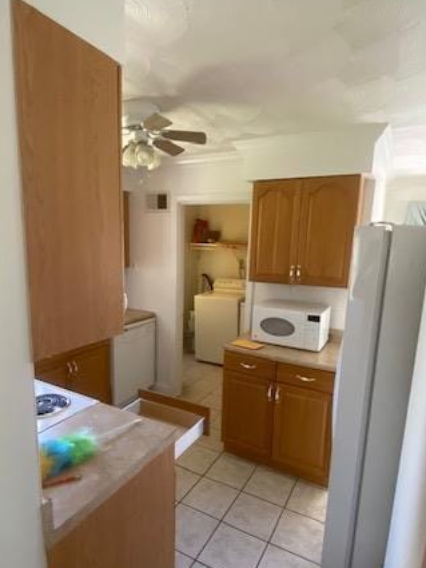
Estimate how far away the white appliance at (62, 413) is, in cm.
155.1
